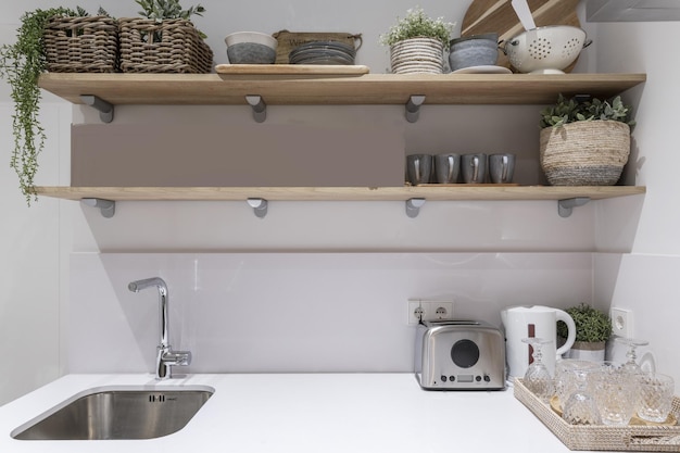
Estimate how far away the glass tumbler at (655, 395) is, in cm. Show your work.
Edges: (655, 374), (655, 423)
Actual span ≈ 11.6 cm
Apparent span = 423 - 374 = 49 px
Focal length ≈ 540 px
Depth = focal length * actual span / apparent span = 540 * 11.6 / 49 = 127.8 cm
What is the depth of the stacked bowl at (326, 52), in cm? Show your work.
Edges: (289, 52), (355, 53)
Actual span ≈ 19.9 cm
Apparent span = sqrt((355 - 289)^2 + (53 - 52)^2) = 66 px
Depth = focal length * actual span / apparent span = 540 * 19.9 / 66 = 162.8 cm
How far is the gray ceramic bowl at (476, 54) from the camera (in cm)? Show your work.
Edges: (448, 55), (498, 48)
Actual span ≈ 15.2 cm
Apparent span = sqrt((498 - 448)^2 + (55 - 48)^2) = 50 px
Depth = focal length * actual span / apparent span = 540 * 15.2 / 50 = 164.2 cm
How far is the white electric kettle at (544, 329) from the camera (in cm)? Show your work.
Edges: (505, 336), (576, 336)
Actual span ≈ 21.6 cm
Apparent span = 576 - 505 = 71 px
Depth = focal length * actual span / apparent span = 540 * 21.6 / 71 = 164.3 cm
